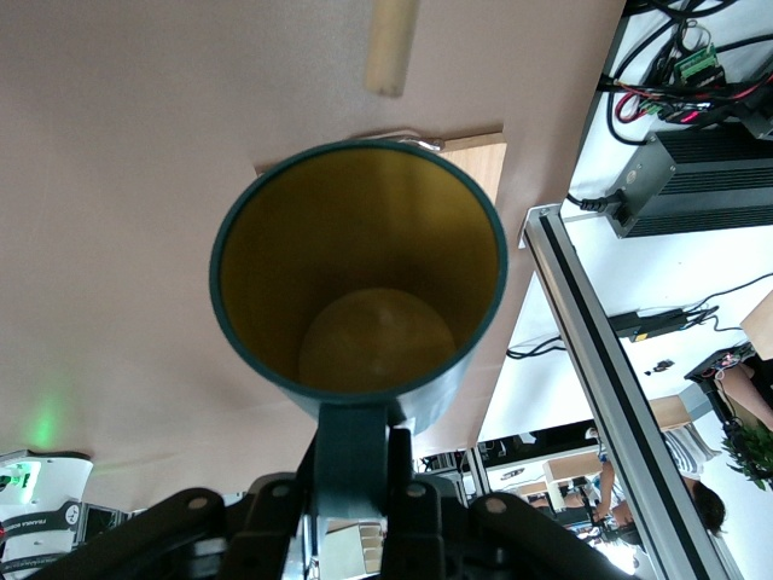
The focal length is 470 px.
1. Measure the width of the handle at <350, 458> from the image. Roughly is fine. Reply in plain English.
Around 2 centimeters across.
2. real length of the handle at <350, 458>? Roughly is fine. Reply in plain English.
around 3 centimeters
